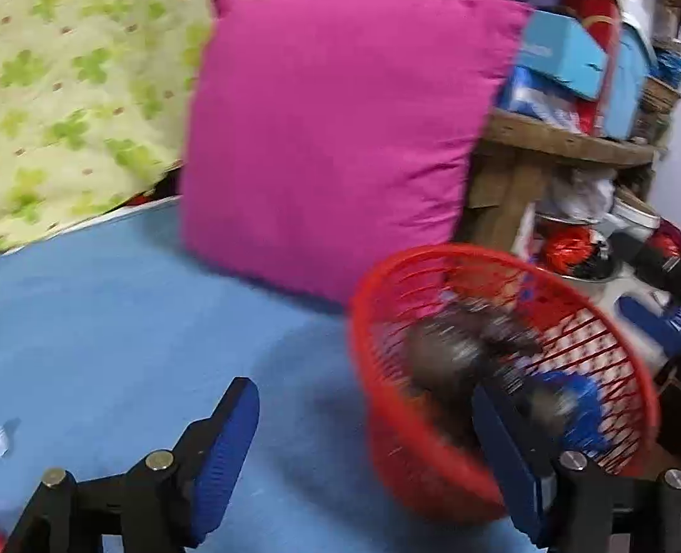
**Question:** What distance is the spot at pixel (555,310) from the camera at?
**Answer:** About 12.5 in

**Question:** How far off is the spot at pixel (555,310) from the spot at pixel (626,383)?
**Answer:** About 4.0 in

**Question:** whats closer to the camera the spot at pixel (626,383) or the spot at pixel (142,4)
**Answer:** The spot at pixel (626,383)

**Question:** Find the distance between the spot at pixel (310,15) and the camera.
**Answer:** About 13.3 in

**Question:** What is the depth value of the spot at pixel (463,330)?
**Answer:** About 9.6 in

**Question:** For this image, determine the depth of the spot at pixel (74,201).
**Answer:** About 26.0 in

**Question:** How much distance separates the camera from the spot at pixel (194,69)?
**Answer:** About 24.9 in

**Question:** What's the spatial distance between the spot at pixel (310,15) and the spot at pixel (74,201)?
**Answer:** About 24.8 in

